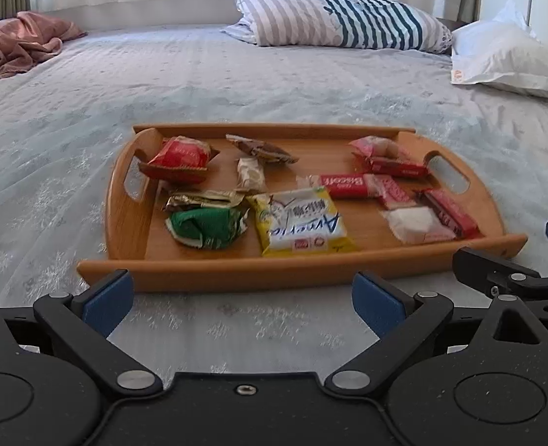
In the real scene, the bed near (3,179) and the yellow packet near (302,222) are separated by 13 inches, point to point.
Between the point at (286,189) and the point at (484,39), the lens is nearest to the point at (286,189).
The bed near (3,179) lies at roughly 13 inches from the camera.
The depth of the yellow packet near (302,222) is 12 inches.
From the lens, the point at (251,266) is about 10 inches away.
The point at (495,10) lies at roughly 52 inches from the camera.
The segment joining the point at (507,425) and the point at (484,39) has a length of 55 inches.
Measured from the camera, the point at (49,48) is 36 inches away.
